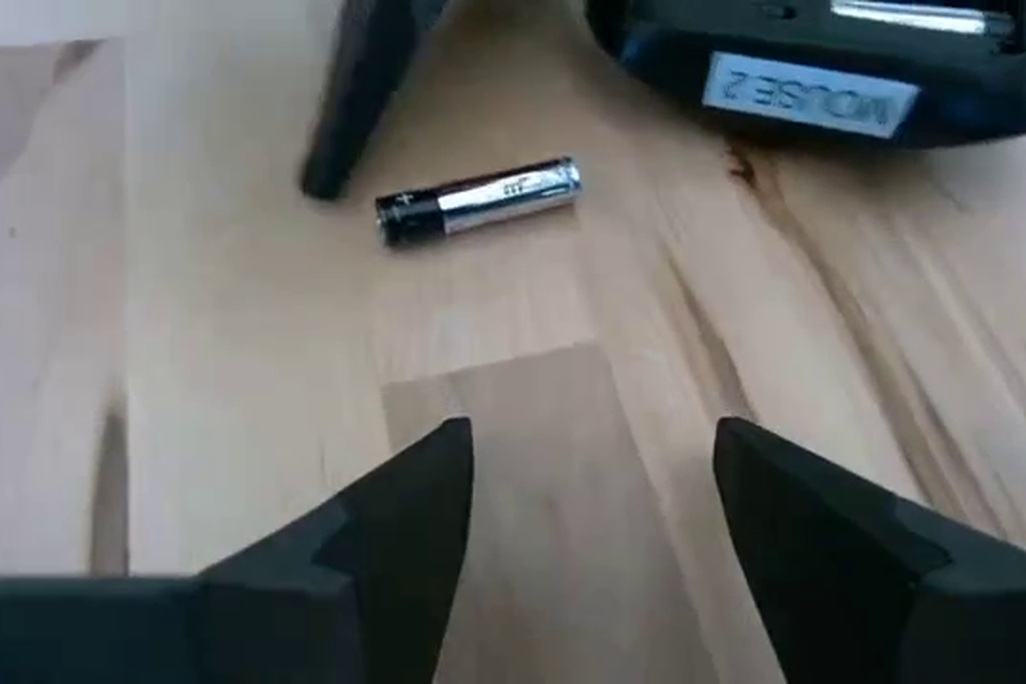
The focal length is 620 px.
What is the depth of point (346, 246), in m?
0.135
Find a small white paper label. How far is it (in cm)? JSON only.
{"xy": [855, 103], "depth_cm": 13.7}
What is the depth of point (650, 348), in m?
0.129
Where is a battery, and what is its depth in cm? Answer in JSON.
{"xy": [424, 215], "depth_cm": 13.3}
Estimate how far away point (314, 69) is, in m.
0.156
